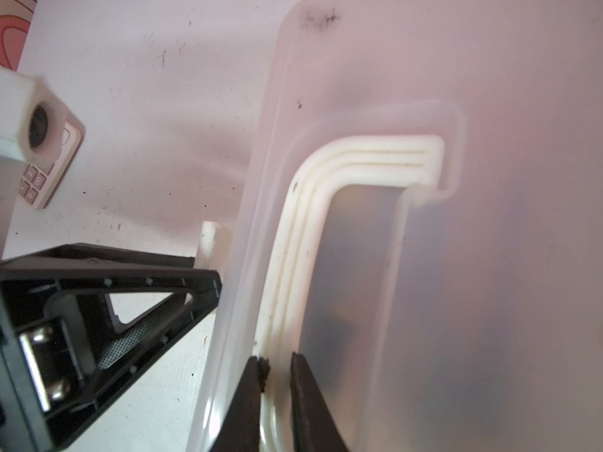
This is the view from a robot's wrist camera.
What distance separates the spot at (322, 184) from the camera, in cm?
9.9 cm
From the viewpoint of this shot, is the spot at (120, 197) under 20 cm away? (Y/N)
N
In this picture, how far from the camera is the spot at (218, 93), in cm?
27.0 cm
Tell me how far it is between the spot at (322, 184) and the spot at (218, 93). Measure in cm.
23.2 cm
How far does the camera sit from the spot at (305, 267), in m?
0.100 m
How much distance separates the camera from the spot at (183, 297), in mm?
136 mm
